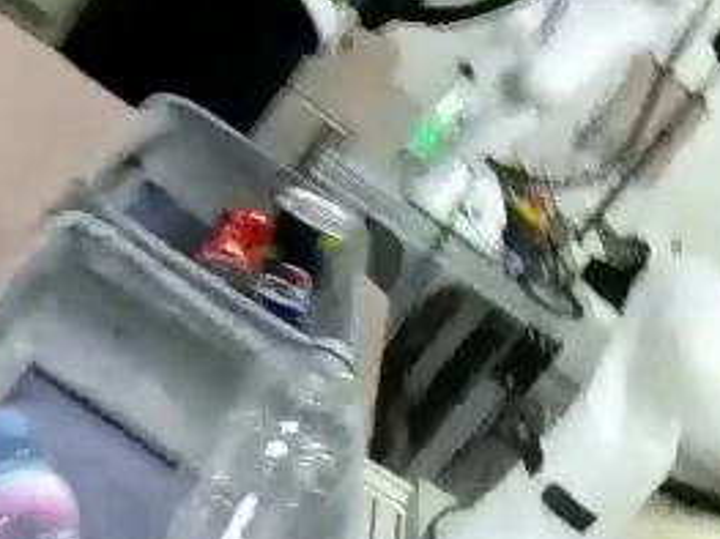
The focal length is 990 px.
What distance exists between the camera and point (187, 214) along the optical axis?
88.0cm

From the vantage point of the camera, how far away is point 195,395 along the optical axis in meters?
0.607

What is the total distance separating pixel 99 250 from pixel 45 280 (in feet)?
0.121

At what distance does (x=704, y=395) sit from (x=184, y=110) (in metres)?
0.517

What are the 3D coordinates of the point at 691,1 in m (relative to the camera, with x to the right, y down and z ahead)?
(0.602, -0.516, 1.747)

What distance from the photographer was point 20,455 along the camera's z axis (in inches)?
18.17

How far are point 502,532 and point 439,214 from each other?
1089mm

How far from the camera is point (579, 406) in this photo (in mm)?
877

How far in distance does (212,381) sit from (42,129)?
358mm

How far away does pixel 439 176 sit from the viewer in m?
1.957

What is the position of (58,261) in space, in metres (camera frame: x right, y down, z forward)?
(-0.177, -0.007, 0.566)

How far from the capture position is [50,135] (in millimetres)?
840

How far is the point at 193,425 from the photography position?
1.978 ft

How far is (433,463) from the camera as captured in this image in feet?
7.173
